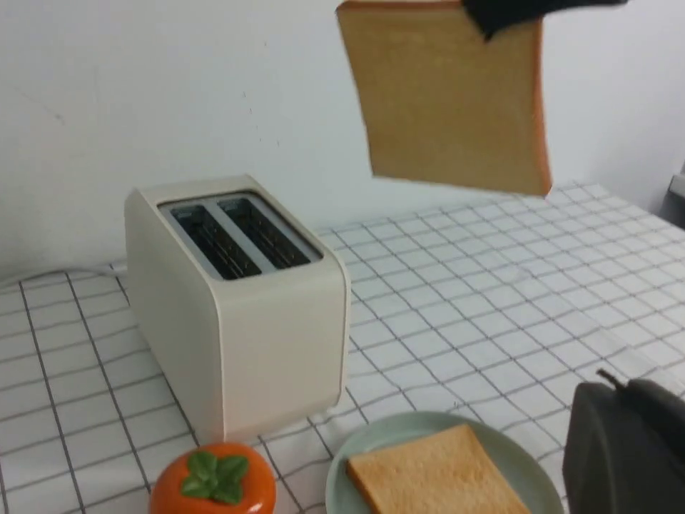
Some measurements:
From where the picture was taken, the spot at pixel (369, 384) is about 61.9cm away.
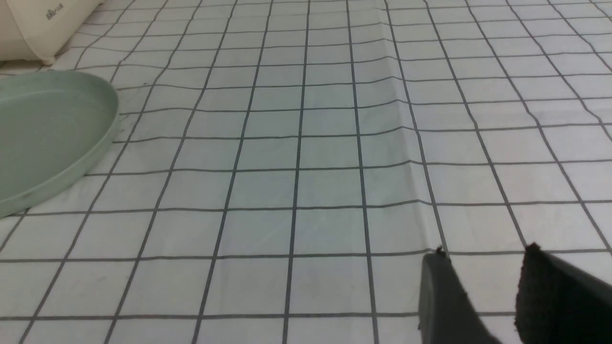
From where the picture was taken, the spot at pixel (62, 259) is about 27.6cm away.
